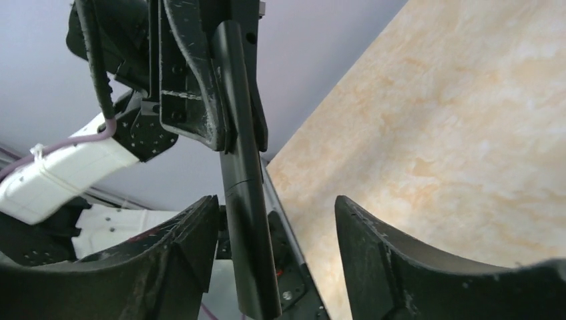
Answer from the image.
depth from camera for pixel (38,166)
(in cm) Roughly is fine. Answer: 32 centimeters
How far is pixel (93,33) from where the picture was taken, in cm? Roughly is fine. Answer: 17 centimeters
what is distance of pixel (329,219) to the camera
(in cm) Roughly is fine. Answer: 50 centimeters
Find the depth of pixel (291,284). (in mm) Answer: 483 millimeters
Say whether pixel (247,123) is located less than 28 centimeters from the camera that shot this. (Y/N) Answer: Y
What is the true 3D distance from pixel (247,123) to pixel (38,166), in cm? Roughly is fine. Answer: 31 centimeters
